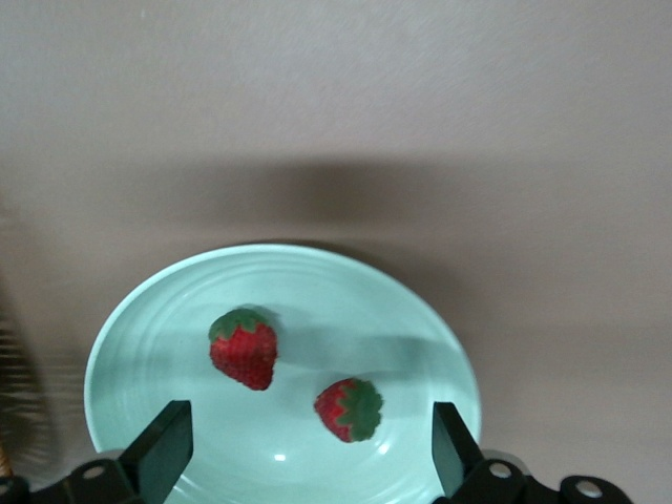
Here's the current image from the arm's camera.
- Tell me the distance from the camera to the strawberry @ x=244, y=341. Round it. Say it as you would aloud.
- eighteen centimetres
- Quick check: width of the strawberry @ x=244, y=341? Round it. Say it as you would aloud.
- three centimetres
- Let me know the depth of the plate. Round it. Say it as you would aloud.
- twenty-one centimetres
